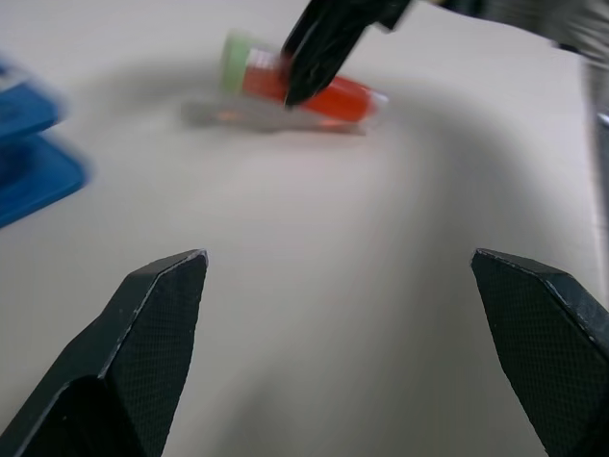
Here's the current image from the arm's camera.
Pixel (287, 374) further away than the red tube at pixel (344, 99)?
No.
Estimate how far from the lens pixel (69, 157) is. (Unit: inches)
About 8.2 inches.
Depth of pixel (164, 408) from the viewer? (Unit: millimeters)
About 71 millimeters.
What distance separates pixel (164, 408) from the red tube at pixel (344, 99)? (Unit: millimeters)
About 230 millimeters.
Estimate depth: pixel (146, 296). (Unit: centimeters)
About 6.7 centimeters.
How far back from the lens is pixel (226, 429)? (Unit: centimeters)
About 11.3 centimeters.
